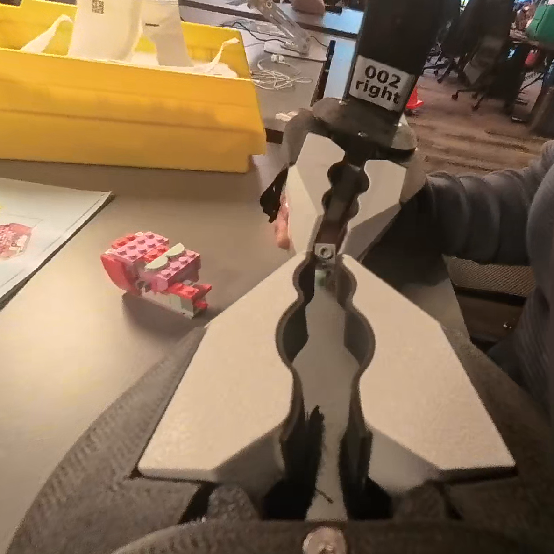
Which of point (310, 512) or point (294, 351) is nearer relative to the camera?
point (294, 351)

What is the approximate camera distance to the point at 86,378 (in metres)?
0.220

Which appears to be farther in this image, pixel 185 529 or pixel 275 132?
pixel 275 132

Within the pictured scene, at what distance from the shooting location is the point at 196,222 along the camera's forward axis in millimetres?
357

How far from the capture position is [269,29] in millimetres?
1302

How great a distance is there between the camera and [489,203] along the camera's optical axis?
0.313 meters

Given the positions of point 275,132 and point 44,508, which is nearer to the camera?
point 44,508

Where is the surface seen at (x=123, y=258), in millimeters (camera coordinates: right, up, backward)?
(-89, 10, -244)

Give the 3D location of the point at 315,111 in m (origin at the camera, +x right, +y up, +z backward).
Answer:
(0.027, 0.104, -0.243)

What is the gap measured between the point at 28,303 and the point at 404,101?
27.8 centimetres

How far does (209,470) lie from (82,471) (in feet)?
0.070

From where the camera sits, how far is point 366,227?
0.180m

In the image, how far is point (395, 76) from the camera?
0.240 meters

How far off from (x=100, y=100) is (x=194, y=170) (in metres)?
0.102

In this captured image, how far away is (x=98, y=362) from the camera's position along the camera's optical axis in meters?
0.229

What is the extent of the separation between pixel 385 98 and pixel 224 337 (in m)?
0.228

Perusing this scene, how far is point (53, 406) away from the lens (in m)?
0.206
